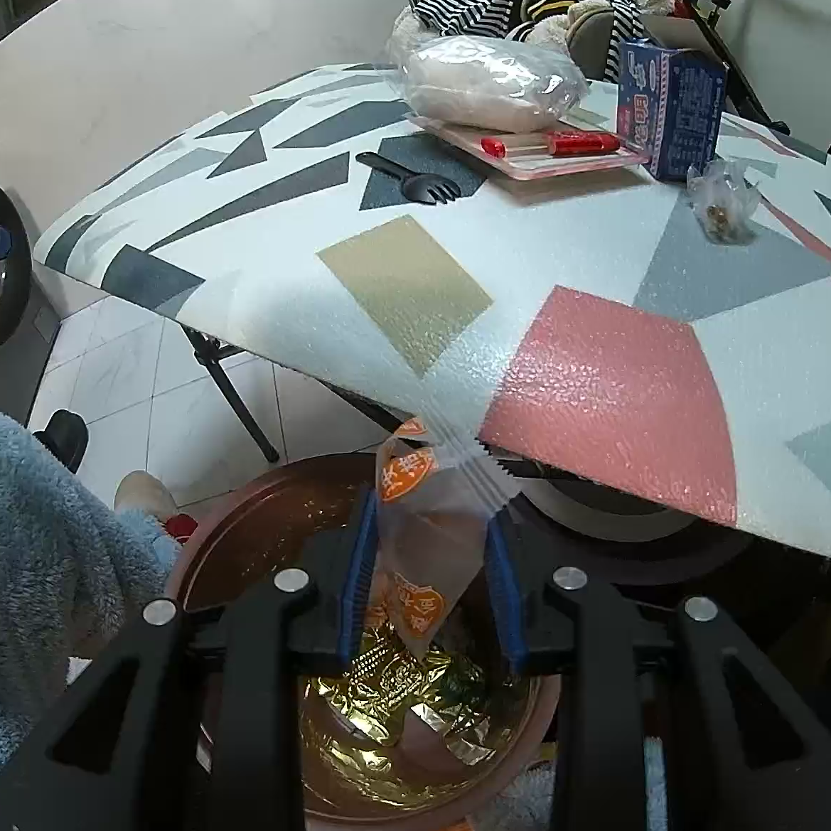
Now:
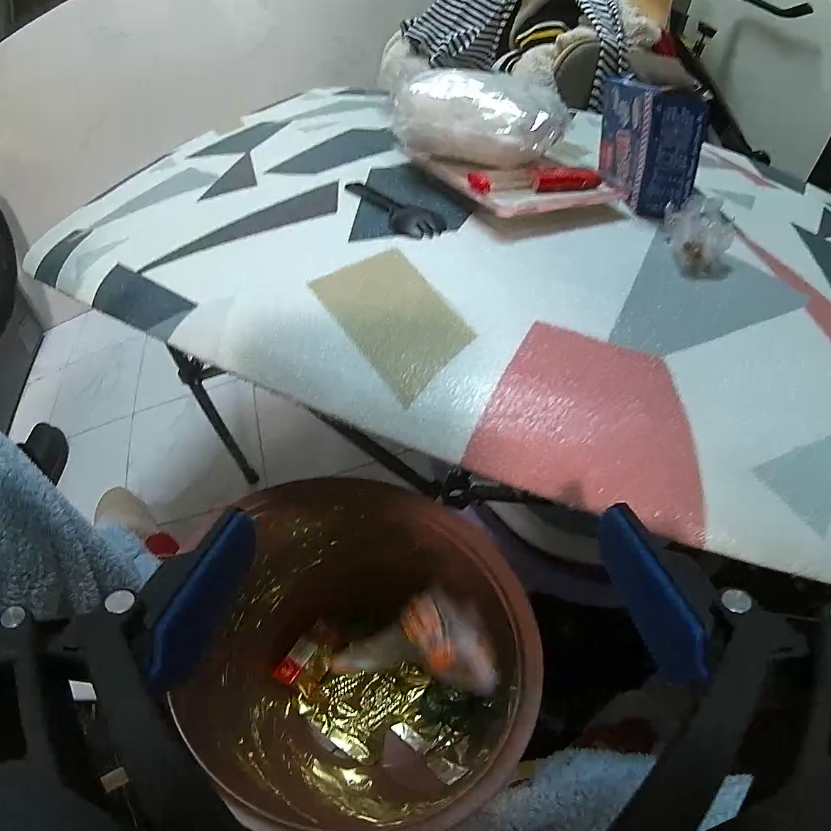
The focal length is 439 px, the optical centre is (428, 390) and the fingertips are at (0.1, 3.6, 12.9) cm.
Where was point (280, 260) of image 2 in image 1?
[289, 232]
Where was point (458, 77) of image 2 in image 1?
[469, 43]
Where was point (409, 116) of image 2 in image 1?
[419, 83]
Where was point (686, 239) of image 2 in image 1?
[709, 204]
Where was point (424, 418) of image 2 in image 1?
[438, 388]
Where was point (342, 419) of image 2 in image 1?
[352, 391]
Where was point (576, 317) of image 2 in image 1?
[597, 282]
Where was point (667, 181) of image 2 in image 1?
[688, 145]
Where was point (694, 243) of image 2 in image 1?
[718, 207]
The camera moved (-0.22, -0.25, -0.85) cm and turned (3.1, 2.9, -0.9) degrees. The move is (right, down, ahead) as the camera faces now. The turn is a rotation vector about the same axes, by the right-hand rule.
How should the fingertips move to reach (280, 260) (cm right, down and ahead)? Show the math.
Same point in image 1: (289, 232)
Lens distortion: noticeable, but triangulation still works here
With the camera's turn undone = (289, 232) rotated by (-3.1, -2.9, 0.9) degrees = (269, 254)
Parallax in x = 269 - 280 = -11 px
Pixels from centre = 269 - 428 = -159 px
Depth = (focal length * move right - pixels from centre * move ahead) / parallax = (439 * (-0.22) - (-159) * (-0.85)) / (-11) = (-96.58 - 135.15) / (-11) = -231.73 / (-11) = 21.1 cm
Right of the camera ~ -7.7 cm
Down from the camera ~ -6.7 cm
Offset = (right, down, depth) - fingertips = (-7.7, -6.7, 21.1) - (0.1, 3.6, 12.9) = (-7.8, -10.3, 8.2) cm
Between the fingers? no
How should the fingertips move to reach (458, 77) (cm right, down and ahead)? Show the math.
Same point in image 1: (469, 43)
Lens distortion: too large to triangulate
Depth by eye ~ 23.3 cm
Right of the camera ~ 2.0 cm
Down from the camera ~ -20.4 cm
Offset = (right, down, depth) - fingertips = (2.0, -20.4, 23.3) - (0.1, 3.6, 12.9) = (1.9, -24.0, 10.4) cm
Between the fingers? no
